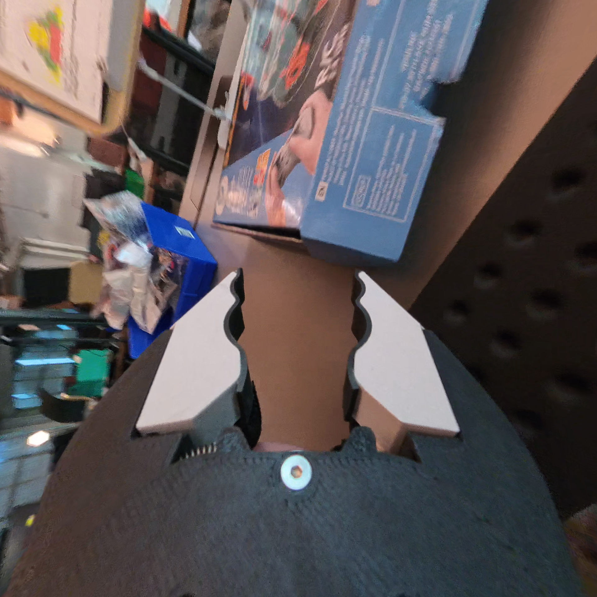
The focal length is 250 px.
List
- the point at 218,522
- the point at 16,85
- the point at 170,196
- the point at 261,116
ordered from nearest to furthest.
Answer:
the point at 218,522 < the point at 261,116 < the point at 16,85 < the point at 170,196

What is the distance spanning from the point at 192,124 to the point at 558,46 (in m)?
1.56

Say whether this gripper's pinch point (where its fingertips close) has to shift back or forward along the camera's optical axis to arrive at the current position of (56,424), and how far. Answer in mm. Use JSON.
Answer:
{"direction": "forward", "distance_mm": 4593}

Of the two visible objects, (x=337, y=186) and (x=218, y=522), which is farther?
(x=337, y=186)

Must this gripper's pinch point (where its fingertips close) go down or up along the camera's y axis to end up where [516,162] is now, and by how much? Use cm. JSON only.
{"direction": "up", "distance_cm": 4.9}

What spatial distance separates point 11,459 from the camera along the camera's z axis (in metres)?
4.56

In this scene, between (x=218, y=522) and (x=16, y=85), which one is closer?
(x=218, y=522)

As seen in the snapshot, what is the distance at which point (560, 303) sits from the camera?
3.93 inches

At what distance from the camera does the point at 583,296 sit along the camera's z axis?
0.312 feet

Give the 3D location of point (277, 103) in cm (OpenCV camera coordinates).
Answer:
(-1.7, -15.2, 19.6)

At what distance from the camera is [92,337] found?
2249mm

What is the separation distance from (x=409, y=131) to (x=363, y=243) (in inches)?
2.39

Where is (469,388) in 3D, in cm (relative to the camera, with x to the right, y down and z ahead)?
(4.8, 2.5, 7.0)

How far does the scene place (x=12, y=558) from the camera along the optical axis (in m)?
3.53

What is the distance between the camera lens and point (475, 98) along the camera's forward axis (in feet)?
0.49

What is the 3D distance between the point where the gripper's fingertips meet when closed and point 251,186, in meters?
0.12

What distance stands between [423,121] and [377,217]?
0.05 meters

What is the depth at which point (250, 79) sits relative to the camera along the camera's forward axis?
24.5cm

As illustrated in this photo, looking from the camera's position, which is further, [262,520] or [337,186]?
[337,186]

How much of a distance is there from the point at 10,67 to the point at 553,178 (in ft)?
1.86

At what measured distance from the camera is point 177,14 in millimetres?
1230

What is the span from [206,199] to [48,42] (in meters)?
0.26

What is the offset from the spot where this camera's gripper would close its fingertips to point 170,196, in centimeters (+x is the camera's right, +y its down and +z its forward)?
(-94.9, -73.5, 170.1)

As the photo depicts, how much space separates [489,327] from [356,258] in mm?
78

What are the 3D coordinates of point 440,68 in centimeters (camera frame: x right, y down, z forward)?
(7.1, -11.5, 12.6)

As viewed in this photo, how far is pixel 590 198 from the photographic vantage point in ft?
0.32

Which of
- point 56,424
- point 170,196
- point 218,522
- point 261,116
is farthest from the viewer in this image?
point 56,424
